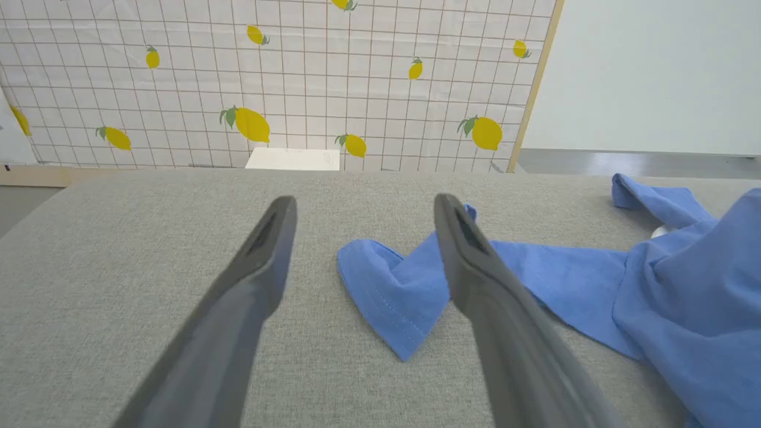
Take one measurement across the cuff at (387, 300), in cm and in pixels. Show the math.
True span ≈ 8.4 cm
Edges: (357, 240), (413, 352)
Span in the image = sqrt((413 - 357)^2 + (352 - 240)^2) = 125 px
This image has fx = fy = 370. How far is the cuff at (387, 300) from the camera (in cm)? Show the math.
Distance from the camera = focal length * true span / span in the image = 370 * 8.4 / 125 = 24.9 cm
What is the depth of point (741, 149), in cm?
121.0
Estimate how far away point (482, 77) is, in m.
0.870
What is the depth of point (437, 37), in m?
0.820
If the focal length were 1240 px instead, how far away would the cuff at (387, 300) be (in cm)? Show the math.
Distance from the camera = focal length * true span / span in the image = 1240 * 8.4 / 125 = 83.3 cm
